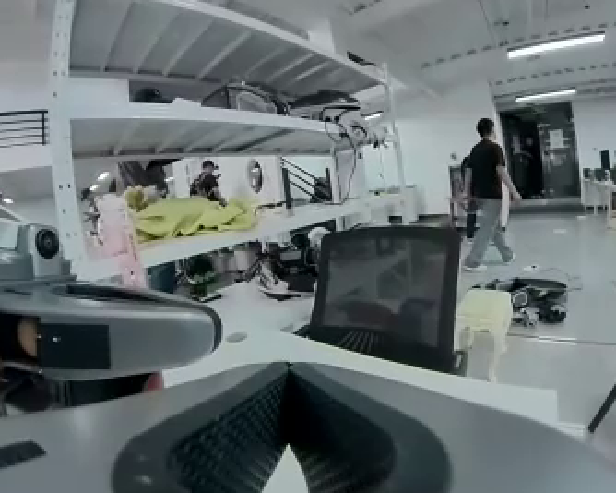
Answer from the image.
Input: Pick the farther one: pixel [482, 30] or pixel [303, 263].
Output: Pixel [482, 30], I'd say.
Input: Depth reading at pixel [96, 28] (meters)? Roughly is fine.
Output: Approximately 0.7 m.
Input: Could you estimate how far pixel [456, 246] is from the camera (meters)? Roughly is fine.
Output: I'd say 0.7 m.
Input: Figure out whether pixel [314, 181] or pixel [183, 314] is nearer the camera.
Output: The closer one is pixel [183, 314].
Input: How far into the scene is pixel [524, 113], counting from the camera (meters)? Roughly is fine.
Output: About 4.8 m from the camera.
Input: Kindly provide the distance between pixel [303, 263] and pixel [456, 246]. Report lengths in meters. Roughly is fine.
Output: My estimate is 1.0 m.
